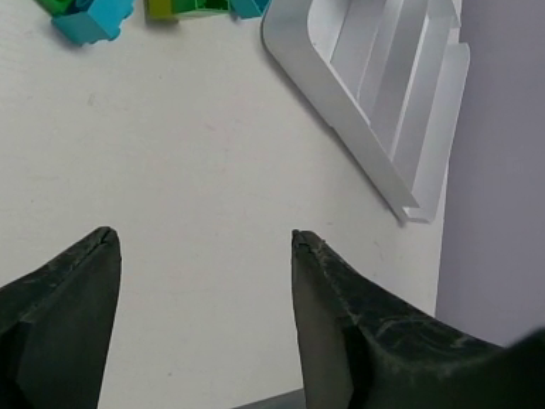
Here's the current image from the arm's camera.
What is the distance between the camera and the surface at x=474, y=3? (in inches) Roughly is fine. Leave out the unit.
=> 36
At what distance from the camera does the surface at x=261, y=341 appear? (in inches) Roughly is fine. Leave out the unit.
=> 18
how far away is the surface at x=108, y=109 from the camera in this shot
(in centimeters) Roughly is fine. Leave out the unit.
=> 32
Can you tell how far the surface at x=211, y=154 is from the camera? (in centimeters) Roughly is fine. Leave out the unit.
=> 40
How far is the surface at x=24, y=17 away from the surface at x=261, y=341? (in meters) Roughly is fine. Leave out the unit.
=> 0.31
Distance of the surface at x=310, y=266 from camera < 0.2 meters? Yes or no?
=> Yes
